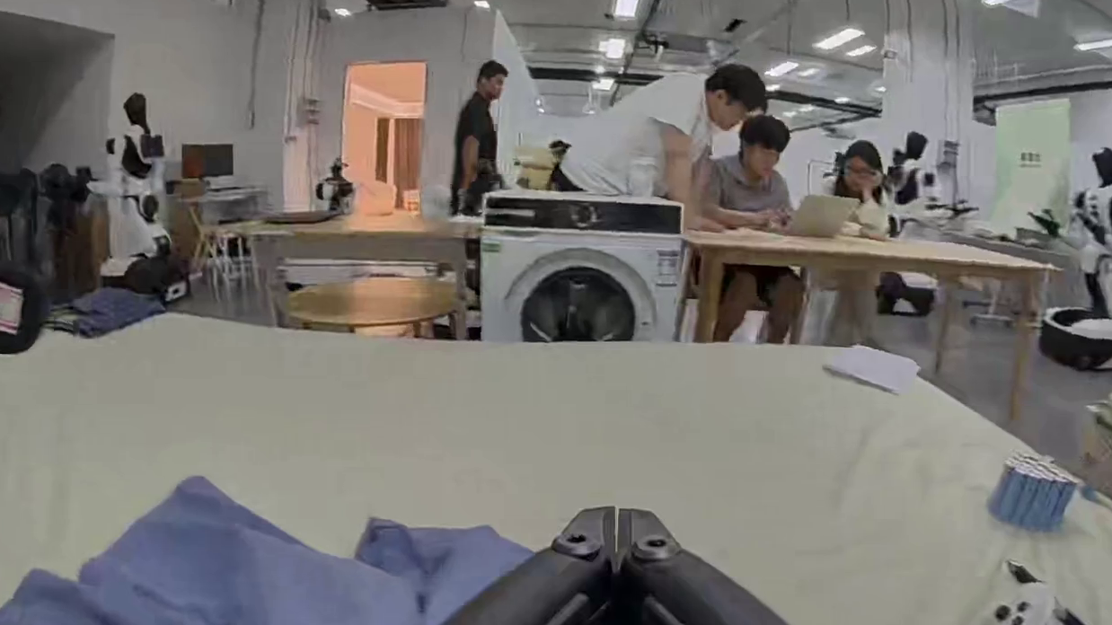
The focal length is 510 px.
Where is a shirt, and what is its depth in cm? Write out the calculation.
Pixel: (623, 133)
Endpoints: (571, 180), (705, 103)
Apparent size = sqrt((705 - 571)^2 + (180 - 103)^2) = 155 px
True size: about 60.6 cm
Depth = focal length * true size / apparent size = 510 * 60.6 / 155 = 199.4 cm
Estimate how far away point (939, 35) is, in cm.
528.1
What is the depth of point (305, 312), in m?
1.59
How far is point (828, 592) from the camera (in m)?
0.36
